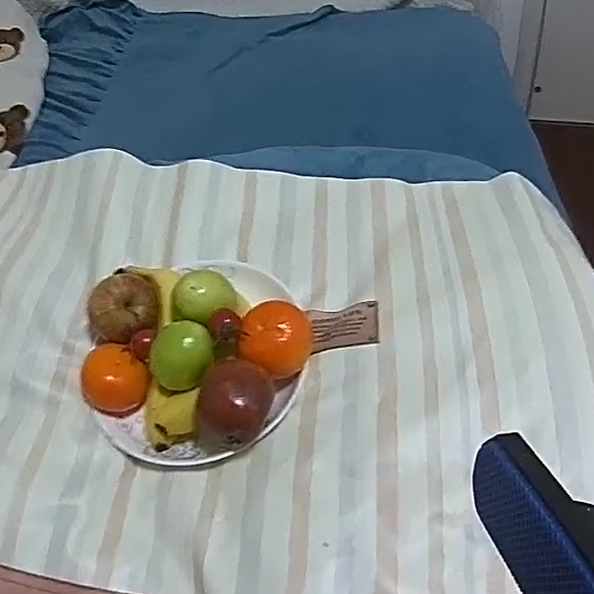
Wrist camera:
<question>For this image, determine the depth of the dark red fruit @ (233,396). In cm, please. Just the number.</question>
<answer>42.9</answer>
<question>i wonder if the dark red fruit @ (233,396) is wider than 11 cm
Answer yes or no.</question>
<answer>no</answer>
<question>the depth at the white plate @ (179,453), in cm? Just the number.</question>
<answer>48.1</answer>
